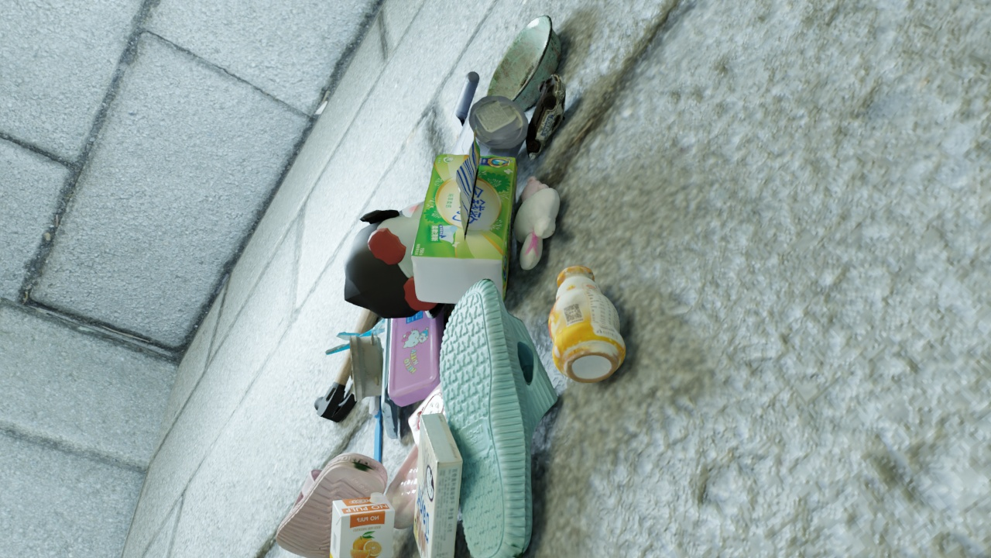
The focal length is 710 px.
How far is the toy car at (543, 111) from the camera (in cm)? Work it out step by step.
Endpoints: (560, 76), (532, 159)
Physical size ~ 11.2 cm
Size in the image = sqrt((560 - 532)**2 + (159 - 76)**2) = 88 px
Distance = focal length * physical size / size in the image = 710 * 11.2 / 88 = 90.4 cm
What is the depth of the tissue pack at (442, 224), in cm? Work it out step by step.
Endpoints: (465, 156), (449, 303)
Physical size ~ 17.2 cm
Size in the image = sqrt((465 - 449)**2 + (303 - 156)**2) = 148 px
Distance = focal length * physical size / size in the image = 710 * 17.2 / 148 = 82.5 cm
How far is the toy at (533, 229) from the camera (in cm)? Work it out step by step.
Endpoints: (545, 183), (523, 269)
Physical size ~ 10.1 cm
Size in the image = sqrt((545 - 523)**2 + (269 - 183)**2) = 89 px
Distance = focal length * physical size / size in the image = 710 * 10.1 / 89 = 80.6 cm
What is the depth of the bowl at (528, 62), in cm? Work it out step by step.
Endpoints: (548, 15), (499, 96)
Physical size ~ 13.6 cm
Size in the image = sqrt((548 - 499)**2 + (96 - 15)**2) = 95 px
Distance = focal length * physical size / size in the image = 710 * 13.6 / 95 = 101.6 cm
